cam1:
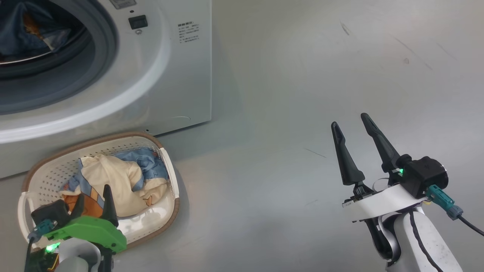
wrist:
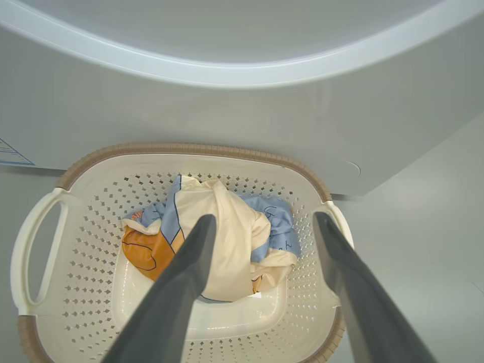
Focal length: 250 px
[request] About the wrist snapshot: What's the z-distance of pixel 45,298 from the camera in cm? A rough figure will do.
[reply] About 20 cm
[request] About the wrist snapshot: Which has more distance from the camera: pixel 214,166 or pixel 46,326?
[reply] Pixel 214,166
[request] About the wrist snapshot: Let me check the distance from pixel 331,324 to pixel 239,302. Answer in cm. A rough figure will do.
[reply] About 13 cm
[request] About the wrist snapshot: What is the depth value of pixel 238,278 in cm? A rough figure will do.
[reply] About 27 cm
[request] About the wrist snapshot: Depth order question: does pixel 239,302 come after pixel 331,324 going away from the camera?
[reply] Yes
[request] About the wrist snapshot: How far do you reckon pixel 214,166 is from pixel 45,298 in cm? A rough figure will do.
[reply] About 18 cm
